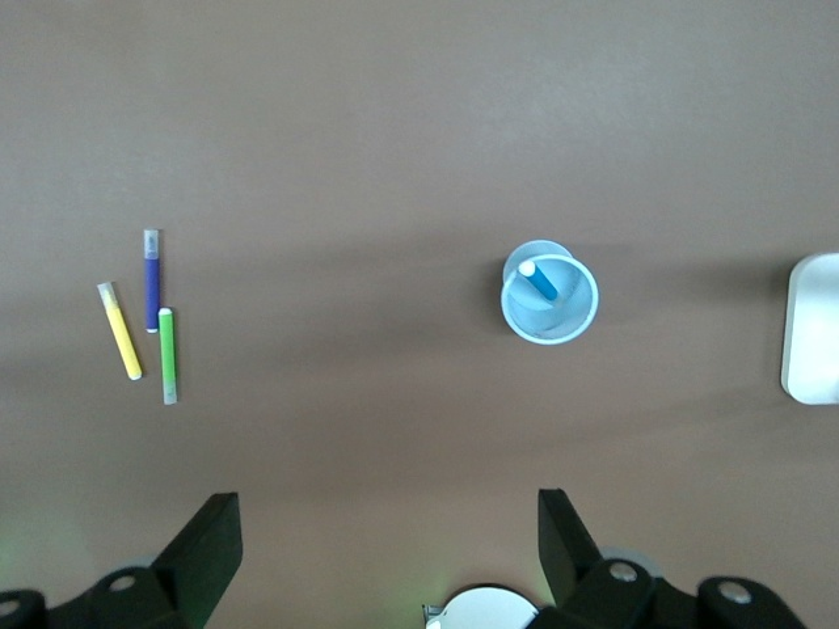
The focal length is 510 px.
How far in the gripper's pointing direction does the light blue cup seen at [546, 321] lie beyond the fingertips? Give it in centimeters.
~37.7 centimeters
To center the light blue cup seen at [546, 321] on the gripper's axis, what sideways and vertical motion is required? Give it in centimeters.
14.5 centimeters right, 1.1 centimeters up
